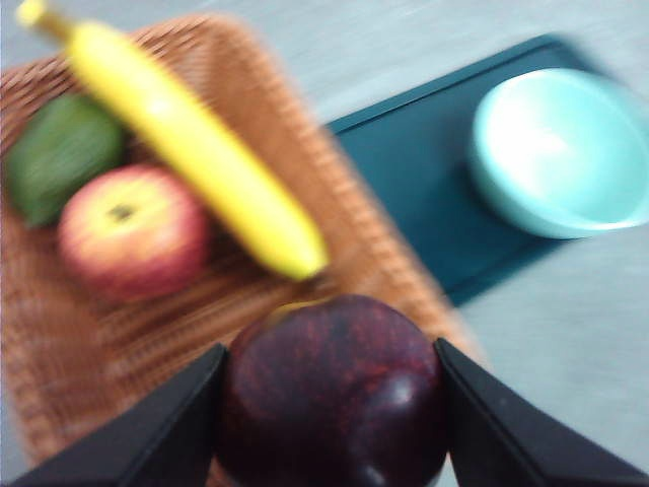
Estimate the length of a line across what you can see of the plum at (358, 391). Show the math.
Physical size ≈ 4.8 cm
Edge pixels: (224, 391), (443, 391)
Size in the image = 443 − 224 = 219 px
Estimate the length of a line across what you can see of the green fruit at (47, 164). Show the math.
Physical size ≈ 7.1 cm
Edge pixels: (10, 196), (108, 113)
Size in the image = √((108 − 10)² + (196 − 113)²) = 128 px
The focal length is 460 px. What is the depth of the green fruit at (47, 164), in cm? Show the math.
Distance from the camera = focal length × physical size ÷ size in the image = 460 × 7.1 ÷ 128 = 25.5 cm
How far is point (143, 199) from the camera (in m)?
0.230
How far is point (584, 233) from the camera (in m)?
0.298
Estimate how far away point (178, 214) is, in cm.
23.5
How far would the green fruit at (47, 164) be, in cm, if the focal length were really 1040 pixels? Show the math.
Distance from the camera = focal length × physical size ÷ size in the image = 1040 × 7.1 ÷ 128 = 57.7 cm
